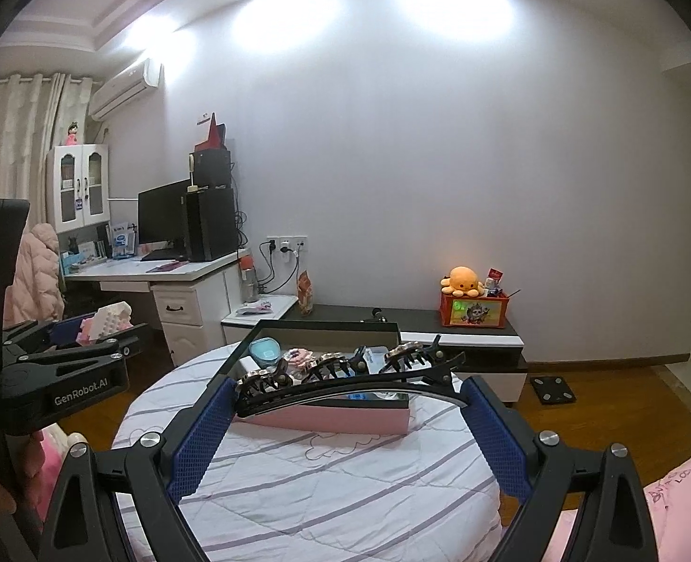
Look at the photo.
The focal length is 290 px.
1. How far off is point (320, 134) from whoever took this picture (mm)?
1419 mm.
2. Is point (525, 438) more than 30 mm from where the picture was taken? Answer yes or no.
Yes.
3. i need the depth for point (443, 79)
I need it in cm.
120.7 cm.
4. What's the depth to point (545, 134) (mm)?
1166 mm.
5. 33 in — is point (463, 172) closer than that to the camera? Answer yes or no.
No.
